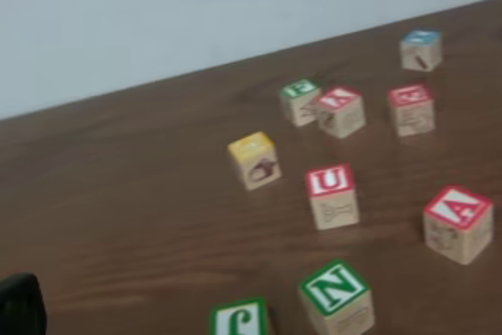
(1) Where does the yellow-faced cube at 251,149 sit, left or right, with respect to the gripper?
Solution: Left!
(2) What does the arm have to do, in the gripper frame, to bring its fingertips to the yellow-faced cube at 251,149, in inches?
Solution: Shift 0.9 in left, 4.6 in down and 10.8 in forward.
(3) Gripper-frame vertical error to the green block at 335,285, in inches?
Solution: The TCP, moving up or down in the gripper's frame to center on the green block at 335,285, needs to go 4.7 in down.
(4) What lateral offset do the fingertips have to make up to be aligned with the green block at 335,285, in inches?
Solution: 1.2 in right.
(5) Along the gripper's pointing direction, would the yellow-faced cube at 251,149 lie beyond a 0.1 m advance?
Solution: yes
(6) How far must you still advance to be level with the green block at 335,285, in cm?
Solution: Estimated 13.0 cm.
